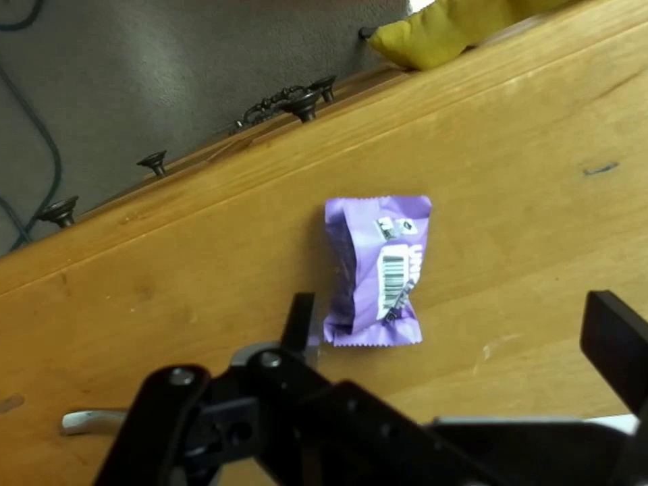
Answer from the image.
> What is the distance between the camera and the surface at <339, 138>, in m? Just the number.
0.211
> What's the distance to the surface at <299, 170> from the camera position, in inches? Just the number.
8.5
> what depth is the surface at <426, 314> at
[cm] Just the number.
23.6
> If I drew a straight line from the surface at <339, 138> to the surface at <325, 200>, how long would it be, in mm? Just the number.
27
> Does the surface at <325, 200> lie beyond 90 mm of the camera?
Yes
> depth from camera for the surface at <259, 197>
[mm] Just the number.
221
